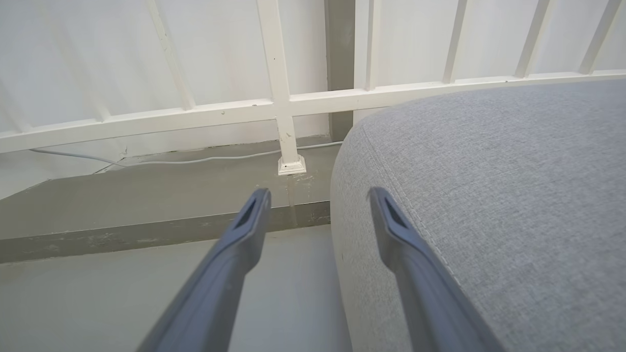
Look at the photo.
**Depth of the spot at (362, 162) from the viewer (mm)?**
about 249 mm

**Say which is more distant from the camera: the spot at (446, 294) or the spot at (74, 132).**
the spot at (74, 132)

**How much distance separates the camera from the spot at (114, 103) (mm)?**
about 741 mm

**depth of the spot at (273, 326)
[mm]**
about 410 mm

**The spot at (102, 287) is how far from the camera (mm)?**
about 487 mm

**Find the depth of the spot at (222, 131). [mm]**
about 819 mm

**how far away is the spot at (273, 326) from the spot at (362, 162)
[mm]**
about 330 mm

